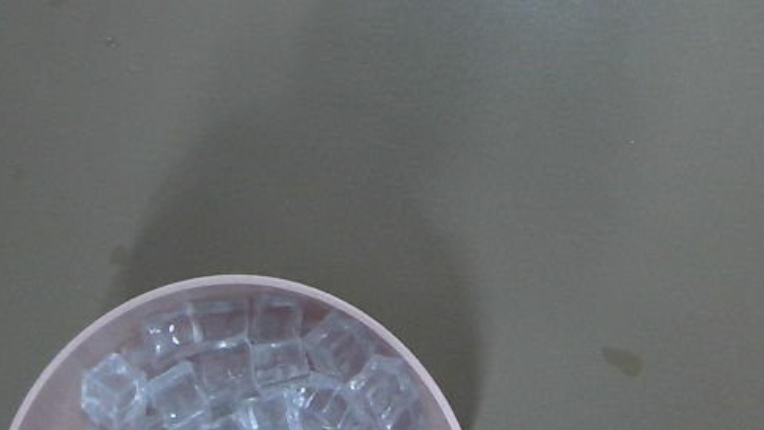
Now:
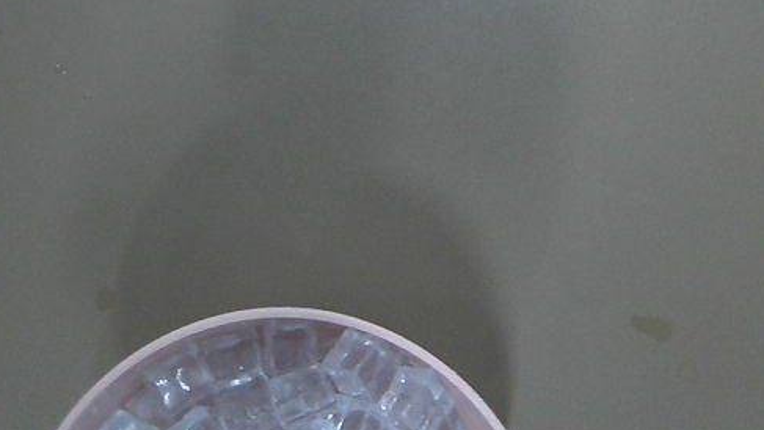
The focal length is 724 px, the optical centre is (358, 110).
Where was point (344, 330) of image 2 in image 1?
[328, 312]
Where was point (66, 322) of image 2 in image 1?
[80, 271]
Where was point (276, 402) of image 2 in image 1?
[255, 368]
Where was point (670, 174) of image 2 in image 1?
[660, 218]
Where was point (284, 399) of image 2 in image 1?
[263, 366]
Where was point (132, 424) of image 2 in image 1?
[124, 367]
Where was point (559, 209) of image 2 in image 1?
[548, 235]
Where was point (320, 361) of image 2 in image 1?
[302, 337]
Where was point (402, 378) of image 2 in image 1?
[374, 365]
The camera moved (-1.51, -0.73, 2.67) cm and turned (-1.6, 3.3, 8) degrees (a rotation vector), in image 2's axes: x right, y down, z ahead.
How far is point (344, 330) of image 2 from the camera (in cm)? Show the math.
In image 1: (328, 312)
Lens distortion: small
Without the rotation = (328, 312) rotated by (1.6, -3.3, -8) degrees = (314, 296)
Parallax in y = 296 - 330 = -34 px
Pixels from centre = 296 - 110 = 186 px
Depth = (focal length * move down - pixels from centre * move ahead) / parallax = (724 * (-0.73) - 186 * 2.67) / (-34) = (-528.52 - 496.62) / (-34) = -1025.14 / (-34) = 30.2 cm
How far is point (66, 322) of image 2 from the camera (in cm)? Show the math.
In image 1: (80, 271)
Lens distortion: small
Without the rotation = (80, 271) rotated by (1.6, -3.3, -8) degrees = (58, 294)
Parallax in y = 294 - 322 = -28 px
Pixels from centre = 294 - 110 = 184 px
Depth = (focal length * move down - pixels from centre * move ahead) / parallax = (724 * (-0.73) - 184 * 2.67) / (-28) = (-528.52 - 491.28) / (-28) = -1019.8 / (-28) = 36.4 cm
